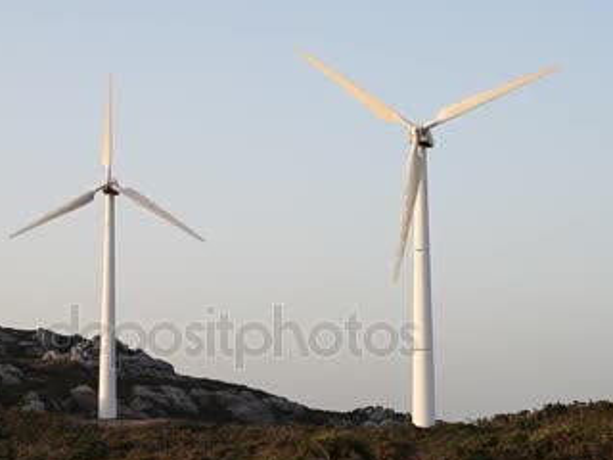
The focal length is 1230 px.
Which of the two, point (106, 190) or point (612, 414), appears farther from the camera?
point (106, 190)

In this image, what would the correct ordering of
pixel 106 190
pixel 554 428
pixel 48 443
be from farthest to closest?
pixel 106 190 > pixel 48 443 > pixel 554 428

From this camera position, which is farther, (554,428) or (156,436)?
(156,436)

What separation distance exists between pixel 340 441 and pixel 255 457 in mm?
2806

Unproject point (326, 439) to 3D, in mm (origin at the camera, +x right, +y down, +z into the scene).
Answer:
(628, 6650, 39061)

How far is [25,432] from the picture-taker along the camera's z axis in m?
64.3

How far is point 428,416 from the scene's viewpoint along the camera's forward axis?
2093 inches

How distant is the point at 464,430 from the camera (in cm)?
4615

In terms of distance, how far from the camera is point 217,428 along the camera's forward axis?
64.9m

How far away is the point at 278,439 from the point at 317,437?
694 cm

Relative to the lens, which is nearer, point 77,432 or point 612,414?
point 612,414

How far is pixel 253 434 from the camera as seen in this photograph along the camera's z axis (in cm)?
5603

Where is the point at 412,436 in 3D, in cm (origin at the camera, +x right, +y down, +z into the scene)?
(377, 734, 4408)

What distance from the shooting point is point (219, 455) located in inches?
1636

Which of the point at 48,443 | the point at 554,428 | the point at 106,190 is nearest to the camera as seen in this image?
the point at 554,428

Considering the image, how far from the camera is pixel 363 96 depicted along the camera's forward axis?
59177 millimetres

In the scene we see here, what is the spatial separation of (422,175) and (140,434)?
18667 millimetres

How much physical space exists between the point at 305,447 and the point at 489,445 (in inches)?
220

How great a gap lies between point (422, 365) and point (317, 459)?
18.0 meters

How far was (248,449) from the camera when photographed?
42823 mm

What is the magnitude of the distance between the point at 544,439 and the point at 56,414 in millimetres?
46564

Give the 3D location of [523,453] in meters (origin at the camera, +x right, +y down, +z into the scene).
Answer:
(6.11, 6.29, 35.07)

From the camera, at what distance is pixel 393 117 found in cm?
5846
